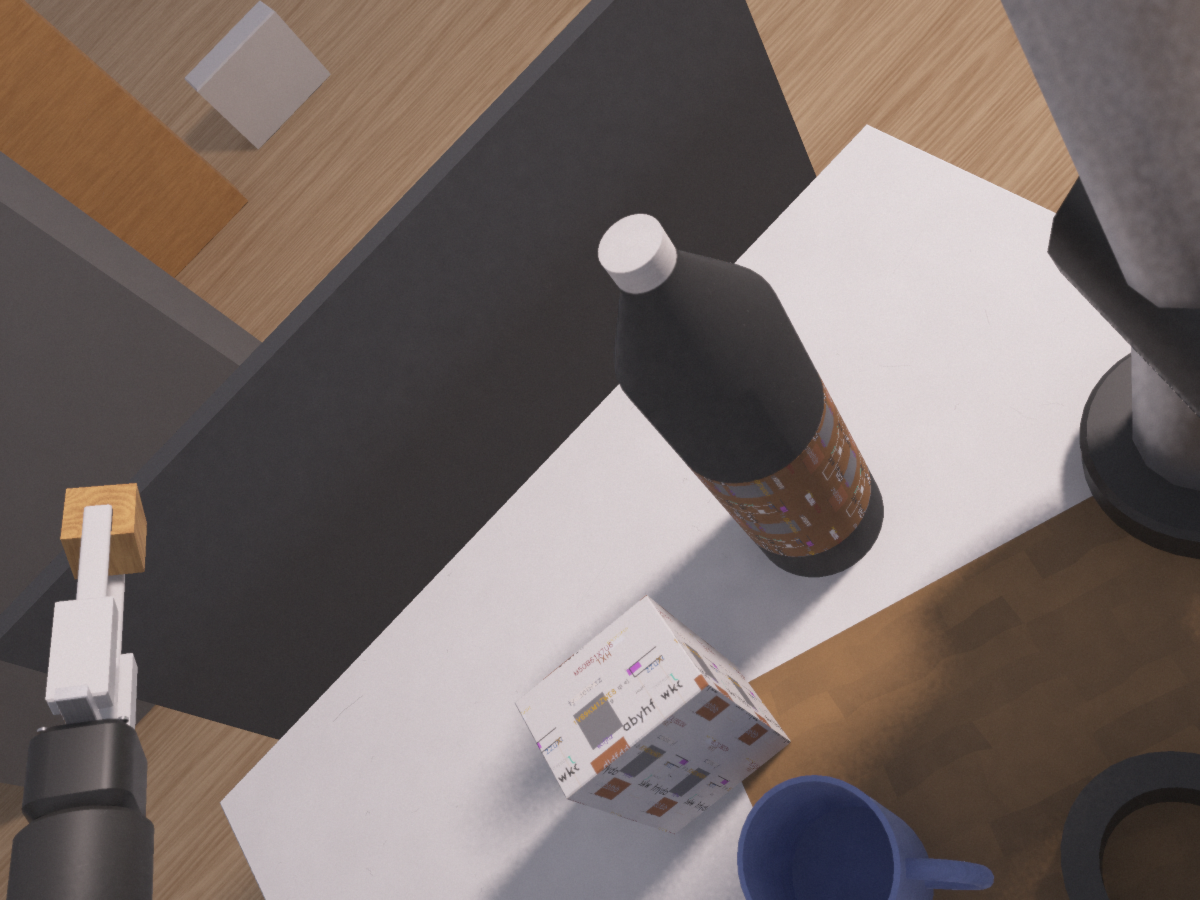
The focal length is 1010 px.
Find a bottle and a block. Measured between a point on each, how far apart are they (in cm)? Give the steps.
Bottle: pixel (739, 400), depth ~ 46.8 cm
Block: pixel (122, 526), depth ~ 50.8 cm
Offset in the image plane ~ 31.2 cm
Depth offset = 50.8 - 46.8 = 4.0 cm
Distance = sqrt(offset in the image plane**2 + depth offset**2) = sqrt(31.2**2 + 4.0**2) = 31.5 cm
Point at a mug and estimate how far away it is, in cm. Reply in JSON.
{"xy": [839, 849], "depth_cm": 57.8}
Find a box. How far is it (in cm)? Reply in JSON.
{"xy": [649, 721], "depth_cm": 50.6}
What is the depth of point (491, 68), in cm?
224.1
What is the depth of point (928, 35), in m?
1.734
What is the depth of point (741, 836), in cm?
51.5
